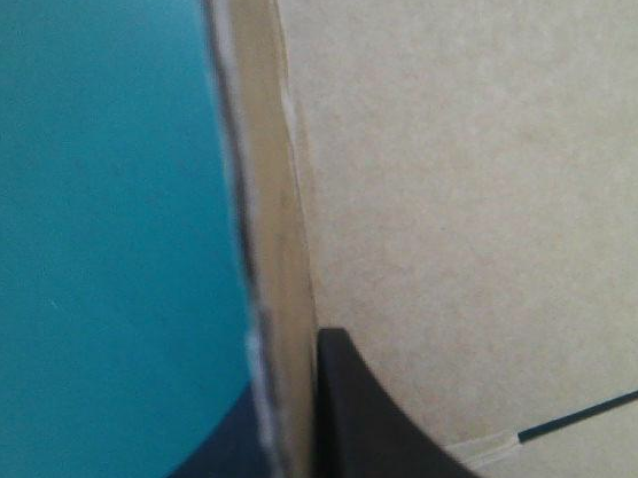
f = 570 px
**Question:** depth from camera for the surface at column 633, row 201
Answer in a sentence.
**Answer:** The depth of the surface at column 633, row 201 is 221 mm.

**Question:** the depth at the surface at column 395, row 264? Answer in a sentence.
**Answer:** The photo places the surface at column 395, row 264 at a depth of 251 mm.

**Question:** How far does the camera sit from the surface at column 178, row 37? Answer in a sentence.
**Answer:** The distance from the camera to the surface at column 178, row 37 is 260 mm.

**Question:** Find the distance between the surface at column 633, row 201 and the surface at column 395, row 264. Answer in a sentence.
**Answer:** The straight-line distance between the surface at column 633, row 201 and the surface at column 395, row 264 is 95 mm.

